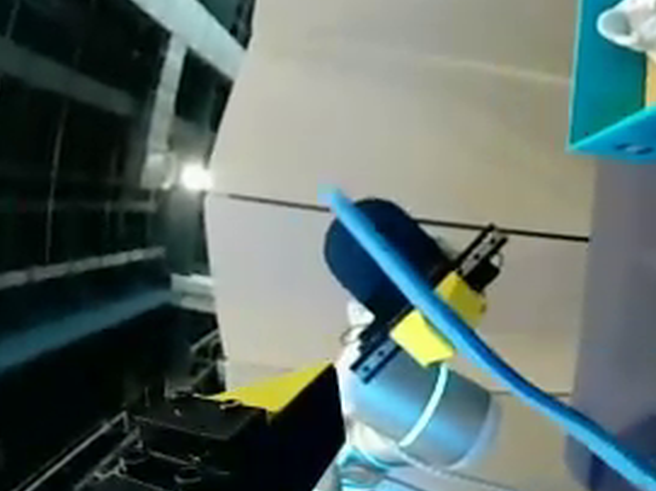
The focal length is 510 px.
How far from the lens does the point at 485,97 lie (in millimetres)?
1829

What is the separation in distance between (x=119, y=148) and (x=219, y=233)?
15.134ft

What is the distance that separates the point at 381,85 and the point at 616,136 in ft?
4.565

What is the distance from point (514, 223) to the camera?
173.6 centimetres

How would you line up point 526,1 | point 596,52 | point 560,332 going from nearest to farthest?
point 596,52
point 526,1
point 560,332

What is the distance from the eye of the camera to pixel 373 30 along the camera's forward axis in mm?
1880

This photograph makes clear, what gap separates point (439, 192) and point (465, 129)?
0.880 ft

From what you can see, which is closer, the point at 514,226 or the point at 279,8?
the point at 514,226

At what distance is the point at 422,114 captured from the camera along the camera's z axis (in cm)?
184.5

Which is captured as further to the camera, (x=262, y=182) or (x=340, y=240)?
(x=262, y=182)

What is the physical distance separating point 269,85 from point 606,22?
1.468 metres

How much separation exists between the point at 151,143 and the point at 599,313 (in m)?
6.102

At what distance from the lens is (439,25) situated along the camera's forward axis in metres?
1.824

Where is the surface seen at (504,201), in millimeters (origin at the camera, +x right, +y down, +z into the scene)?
(635, -156, 1754)

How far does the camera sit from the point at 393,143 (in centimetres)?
183.9

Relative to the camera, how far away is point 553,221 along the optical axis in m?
1.717

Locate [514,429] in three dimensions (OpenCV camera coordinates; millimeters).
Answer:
(759, 830, 2044)

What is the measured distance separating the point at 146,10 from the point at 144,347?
4139 mm

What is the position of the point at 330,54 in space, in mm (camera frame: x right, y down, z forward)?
(-22, -738, 1928)

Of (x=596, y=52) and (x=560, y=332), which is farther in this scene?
(x=560, y=332)

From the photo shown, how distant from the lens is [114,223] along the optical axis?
602.3 centimetres

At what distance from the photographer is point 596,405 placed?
848 mm

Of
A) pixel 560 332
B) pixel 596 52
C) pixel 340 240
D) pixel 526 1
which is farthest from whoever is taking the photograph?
pixel 560 332
